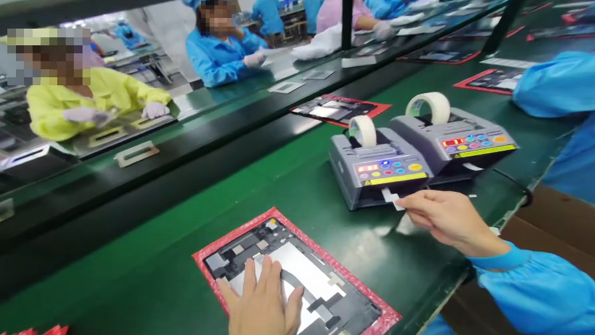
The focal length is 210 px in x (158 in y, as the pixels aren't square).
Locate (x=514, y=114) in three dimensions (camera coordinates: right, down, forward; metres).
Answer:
(0.538, -0.168, 0.574)

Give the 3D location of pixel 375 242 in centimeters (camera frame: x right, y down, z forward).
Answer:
(13.1, 16.9, 34.6)

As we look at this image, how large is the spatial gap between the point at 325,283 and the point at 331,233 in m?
0.105

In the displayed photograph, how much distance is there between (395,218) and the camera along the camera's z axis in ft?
1.279

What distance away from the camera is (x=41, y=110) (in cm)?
87.7

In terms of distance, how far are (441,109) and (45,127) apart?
4.416 ft

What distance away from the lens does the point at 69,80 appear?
2.559 feet

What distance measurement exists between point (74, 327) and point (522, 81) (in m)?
1.162

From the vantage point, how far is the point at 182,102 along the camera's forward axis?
455.5 cm

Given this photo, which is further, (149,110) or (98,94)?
(98,94)

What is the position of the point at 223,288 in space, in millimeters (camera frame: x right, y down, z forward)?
(-115, 246, 290)

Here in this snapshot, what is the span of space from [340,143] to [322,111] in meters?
0.405

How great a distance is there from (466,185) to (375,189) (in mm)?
214

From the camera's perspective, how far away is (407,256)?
0.319 m

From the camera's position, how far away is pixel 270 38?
400.7 centimetres

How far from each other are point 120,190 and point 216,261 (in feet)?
1.426

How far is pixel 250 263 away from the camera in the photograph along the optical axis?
323mm

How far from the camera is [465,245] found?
24.5 centimetres

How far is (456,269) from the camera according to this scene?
0.295 m
